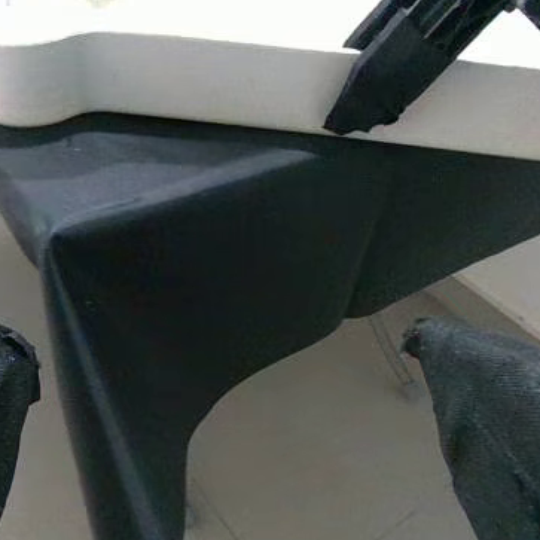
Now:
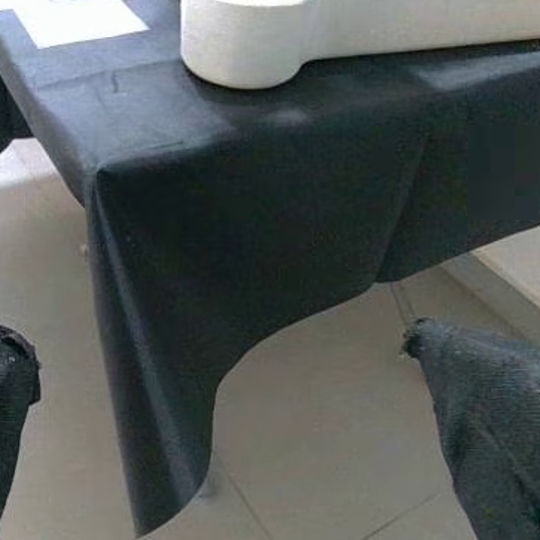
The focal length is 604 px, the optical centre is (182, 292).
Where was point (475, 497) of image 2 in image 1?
on the gripper
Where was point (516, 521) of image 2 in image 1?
on the gripper
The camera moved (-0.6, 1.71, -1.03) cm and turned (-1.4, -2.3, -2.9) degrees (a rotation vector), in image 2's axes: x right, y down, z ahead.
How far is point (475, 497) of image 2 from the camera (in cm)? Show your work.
Same point in image 1: it moves with the camera, so can't triangulate
Depth ~ 8.3 cm
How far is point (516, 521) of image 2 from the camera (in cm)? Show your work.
Same point in image 1: it moves with the camera, so can't triangulate
Depth ~ 7.4 cm
